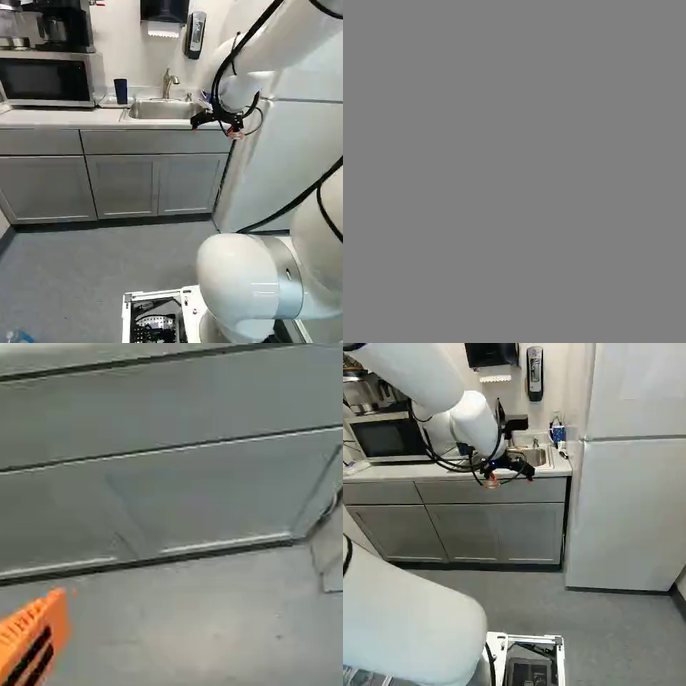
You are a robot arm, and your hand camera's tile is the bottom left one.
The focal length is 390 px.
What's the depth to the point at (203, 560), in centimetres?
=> 111.8 cm.
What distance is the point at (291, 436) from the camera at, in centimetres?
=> 49.8 cm.
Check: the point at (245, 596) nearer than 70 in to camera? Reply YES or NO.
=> YES.
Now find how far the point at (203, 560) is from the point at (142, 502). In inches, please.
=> 19.3 in.
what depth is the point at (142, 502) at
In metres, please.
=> 0.675 m.
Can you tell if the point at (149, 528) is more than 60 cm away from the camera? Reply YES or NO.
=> YES.
